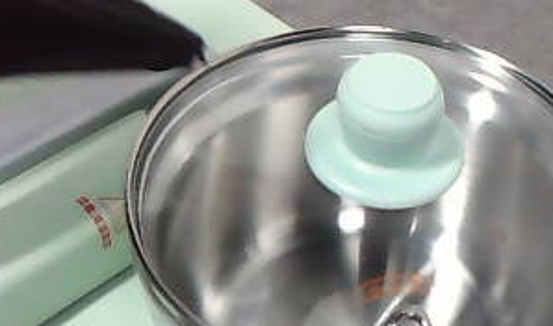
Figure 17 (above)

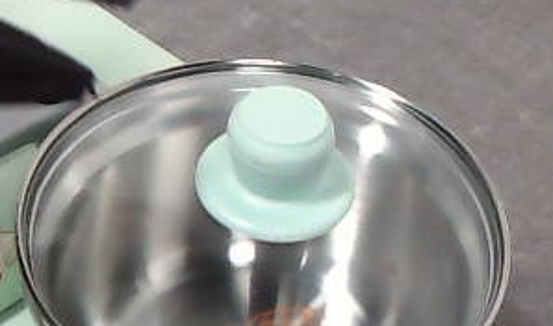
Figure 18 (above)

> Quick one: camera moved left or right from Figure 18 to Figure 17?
Left.
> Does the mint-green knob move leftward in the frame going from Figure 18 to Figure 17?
No.
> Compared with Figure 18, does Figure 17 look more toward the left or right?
Left.
